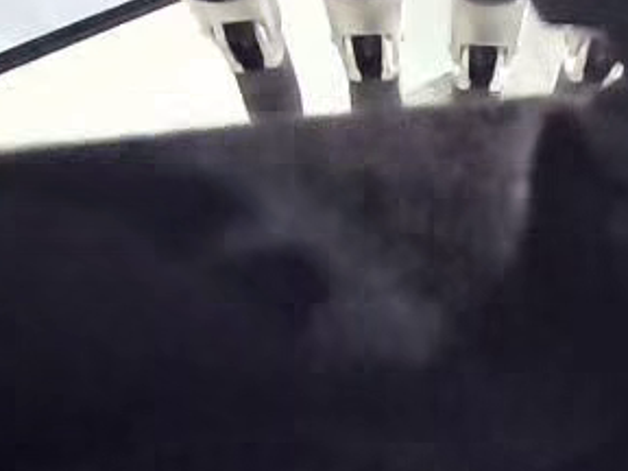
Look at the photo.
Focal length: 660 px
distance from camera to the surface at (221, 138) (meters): 0.073
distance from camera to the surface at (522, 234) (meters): 0.071
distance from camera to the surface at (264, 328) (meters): 0.073
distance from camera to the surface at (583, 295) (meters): 0.070
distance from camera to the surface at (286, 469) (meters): 0.072
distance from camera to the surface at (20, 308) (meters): 0.071
